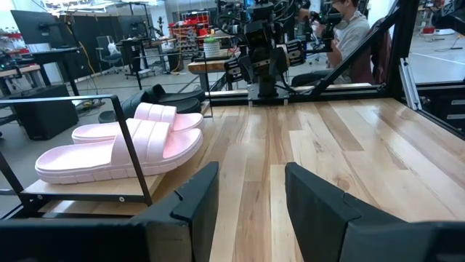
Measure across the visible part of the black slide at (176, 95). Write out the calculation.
Actual span ≈ 14.8 cm
Edge pixels: (147, 93), (205, 98)
Span in the image = √((205 - 147)² + (98 - 93)²) = 58 px
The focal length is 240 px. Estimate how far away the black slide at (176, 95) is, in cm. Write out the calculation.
Distance from the camera = focal length × actual span / span in the image = 240 × 14.8 / 58 = 61.2 cm
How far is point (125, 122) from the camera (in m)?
0.265
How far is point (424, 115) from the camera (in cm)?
56.4
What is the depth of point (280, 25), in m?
0.556
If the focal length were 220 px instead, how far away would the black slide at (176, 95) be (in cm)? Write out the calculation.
Distance from the camera = focal length × actual span / span in the image = 220 × 14.8 / 58 = 56.1 cm
